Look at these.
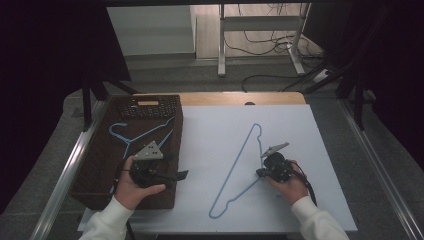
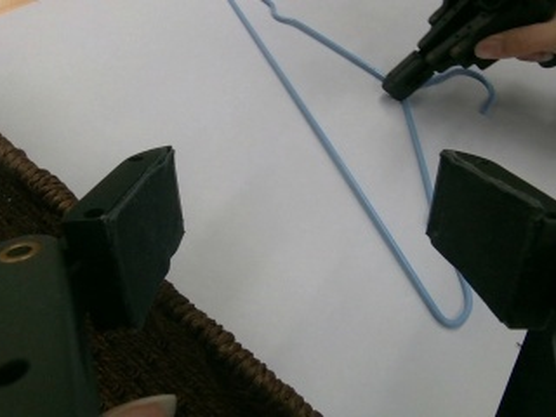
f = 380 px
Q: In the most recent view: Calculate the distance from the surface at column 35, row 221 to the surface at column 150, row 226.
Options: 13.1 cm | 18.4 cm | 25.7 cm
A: 18.4 cm
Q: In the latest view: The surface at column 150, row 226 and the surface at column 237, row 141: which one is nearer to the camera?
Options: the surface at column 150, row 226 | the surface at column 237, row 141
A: the surface at column 150, row 226
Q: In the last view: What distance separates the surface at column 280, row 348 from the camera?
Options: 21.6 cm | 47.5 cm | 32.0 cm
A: 21.6 cm
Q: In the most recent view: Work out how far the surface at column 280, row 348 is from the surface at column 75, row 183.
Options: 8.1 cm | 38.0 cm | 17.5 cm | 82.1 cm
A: 17.5 cm
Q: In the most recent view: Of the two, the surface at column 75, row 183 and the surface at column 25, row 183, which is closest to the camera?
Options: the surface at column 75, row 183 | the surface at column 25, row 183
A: the surface at column 25, row 183
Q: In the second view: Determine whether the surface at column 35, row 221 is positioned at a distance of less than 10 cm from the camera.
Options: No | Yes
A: No
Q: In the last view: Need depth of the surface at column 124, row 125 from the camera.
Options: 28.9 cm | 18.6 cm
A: 28.9 cm
